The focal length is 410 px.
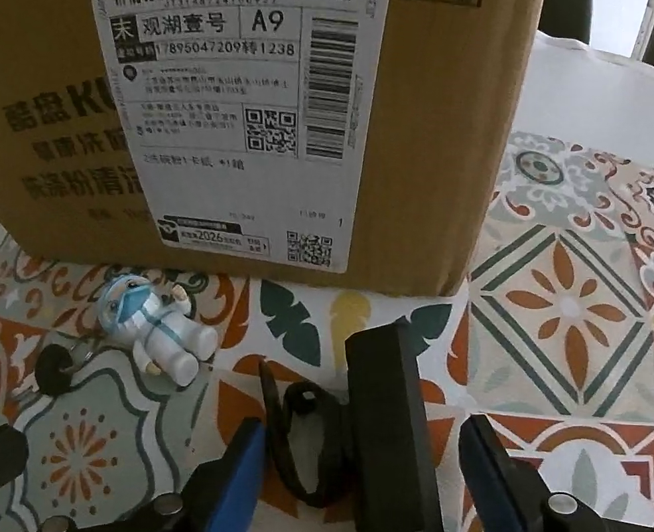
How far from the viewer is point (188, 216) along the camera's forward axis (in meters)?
0.14

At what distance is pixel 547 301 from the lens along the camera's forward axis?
15.3 centimetres

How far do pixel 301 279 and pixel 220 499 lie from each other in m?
0.10

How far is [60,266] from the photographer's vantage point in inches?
7.37

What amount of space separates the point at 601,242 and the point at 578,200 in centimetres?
3.2

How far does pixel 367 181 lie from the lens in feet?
0.38

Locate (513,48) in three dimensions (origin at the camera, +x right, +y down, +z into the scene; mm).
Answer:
(40, -51, 77)

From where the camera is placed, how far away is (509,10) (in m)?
0.07

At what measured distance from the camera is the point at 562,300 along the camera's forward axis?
0.15m

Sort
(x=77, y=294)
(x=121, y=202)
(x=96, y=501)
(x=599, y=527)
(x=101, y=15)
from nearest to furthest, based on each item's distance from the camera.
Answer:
(x=599, y=527) → (x=101, y=15) → (x=96, y=501) → (x=121, y=202) → (x=77, y=294)

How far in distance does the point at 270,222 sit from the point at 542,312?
0.368 feet

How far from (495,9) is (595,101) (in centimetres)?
30.3

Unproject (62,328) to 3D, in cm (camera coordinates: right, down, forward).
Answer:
(-12.5, 2.4, 16.1)

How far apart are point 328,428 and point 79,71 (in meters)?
0.13

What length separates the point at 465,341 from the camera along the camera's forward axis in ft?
0.47

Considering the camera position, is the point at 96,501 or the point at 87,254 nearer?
the point at 96,501

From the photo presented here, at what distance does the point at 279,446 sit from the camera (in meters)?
0.12

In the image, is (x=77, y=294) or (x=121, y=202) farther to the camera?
(x=77, y=294)

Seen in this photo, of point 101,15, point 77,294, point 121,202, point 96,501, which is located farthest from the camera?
point 77,294

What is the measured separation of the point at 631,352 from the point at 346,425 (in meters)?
0.12

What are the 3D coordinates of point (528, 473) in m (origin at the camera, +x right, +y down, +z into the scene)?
(0.044, 0.045, 0.073)

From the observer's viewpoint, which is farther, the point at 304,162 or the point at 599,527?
the point at 304,162

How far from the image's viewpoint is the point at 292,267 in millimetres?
156
